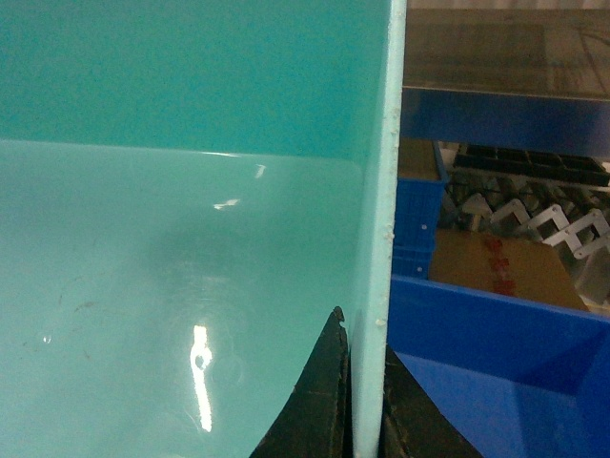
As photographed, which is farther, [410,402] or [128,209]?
[128,209]

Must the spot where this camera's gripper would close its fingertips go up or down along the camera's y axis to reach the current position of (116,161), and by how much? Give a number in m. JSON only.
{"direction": "up", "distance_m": 0.066}

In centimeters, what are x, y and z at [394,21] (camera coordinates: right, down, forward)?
(1.9, -4.9, 8.5)

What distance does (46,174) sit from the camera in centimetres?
21.6

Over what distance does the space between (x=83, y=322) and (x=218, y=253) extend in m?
0.073

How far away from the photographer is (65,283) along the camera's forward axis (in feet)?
0.634

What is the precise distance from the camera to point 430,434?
0.063 m

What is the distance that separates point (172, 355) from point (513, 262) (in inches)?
48.56

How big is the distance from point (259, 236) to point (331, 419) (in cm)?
13.3

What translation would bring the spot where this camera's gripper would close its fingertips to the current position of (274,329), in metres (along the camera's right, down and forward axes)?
(-0.025, 0.019, 0.069)

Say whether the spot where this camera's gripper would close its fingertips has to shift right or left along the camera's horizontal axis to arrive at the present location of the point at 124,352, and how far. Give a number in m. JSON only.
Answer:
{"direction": "left", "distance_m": 0.096}

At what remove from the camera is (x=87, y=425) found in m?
0.165

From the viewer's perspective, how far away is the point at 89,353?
178mm

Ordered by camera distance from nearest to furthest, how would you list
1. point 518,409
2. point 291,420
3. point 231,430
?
point 291,420
point 231,430
point 518,409

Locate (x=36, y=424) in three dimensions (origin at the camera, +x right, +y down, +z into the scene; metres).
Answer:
(-0.121, 0.082, 0.167)

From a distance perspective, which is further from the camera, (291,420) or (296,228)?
(296,228)

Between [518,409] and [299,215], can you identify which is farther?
[518,409]

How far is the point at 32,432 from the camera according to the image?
0.166 meters

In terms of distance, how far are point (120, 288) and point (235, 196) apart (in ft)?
0.242

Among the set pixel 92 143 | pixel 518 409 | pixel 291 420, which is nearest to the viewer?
pixel 291 420

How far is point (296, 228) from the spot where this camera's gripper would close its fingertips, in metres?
0.093

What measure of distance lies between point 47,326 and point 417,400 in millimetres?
188

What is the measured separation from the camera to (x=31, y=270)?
7.75 inches

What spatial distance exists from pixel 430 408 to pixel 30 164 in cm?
24.9

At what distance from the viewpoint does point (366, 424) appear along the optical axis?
7.1 centimetres

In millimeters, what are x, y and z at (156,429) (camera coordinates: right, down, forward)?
(-66, 82, 160)

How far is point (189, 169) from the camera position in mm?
207
